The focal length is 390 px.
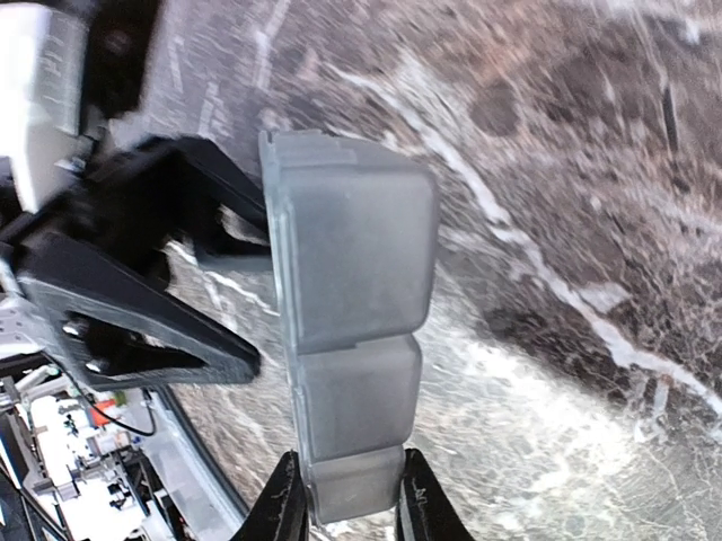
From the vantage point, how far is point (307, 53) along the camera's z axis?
14.5cm

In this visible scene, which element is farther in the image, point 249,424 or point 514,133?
point 249,424

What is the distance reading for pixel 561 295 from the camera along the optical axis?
96mm

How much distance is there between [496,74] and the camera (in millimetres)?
95

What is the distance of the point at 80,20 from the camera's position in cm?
7.1

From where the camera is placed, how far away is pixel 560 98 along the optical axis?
8.4cm

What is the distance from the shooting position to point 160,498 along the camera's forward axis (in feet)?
2.37

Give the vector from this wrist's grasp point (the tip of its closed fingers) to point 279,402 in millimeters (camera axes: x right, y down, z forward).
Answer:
(-43, 27, 126)

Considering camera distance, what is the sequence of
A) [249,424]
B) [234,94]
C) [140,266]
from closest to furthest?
[140,266]
[234,94]
[249,424]

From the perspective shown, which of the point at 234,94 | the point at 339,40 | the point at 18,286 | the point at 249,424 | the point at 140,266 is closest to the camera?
the point at 18,286

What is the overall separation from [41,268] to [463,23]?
0.15m

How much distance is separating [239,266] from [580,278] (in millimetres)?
139

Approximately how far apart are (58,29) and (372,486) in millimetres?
143

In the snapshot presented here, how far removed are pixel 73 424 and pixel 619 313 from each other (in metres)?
3.97

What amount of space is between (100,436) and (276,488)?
92.5 centimetres

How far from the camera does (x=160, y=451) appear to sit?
594 mm

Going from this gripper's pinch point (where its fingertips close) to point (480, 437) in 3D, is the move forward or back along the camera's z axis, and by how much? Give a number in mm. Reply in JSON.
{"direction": "forward", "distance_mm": 30}

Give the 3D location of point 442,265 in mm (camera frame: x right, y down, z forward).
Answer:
(30, -2, 123)

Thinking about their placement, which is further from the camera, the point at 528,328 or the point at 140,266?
the point at 140,266

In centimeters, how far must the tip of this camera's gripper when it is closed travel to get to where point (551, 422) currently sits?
6.4

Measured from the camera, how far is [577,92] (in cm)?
8.1

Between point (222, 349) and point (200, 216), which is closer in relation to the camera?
point (222, 349)

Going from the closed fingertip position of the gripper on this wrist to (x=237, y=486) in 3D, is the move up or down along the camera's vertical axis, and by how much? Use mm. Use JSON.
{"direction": "down", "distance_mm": 159}

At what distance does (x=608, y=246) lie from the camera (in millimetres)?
84

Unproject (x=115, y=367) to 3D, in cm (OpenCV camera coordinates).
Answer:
(-9.1, 3.8, 12.8)

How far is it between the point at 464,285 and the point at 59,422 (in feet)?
13.00

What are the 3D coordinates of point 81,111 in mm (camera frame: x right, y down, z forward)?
(-85, -51, 95)
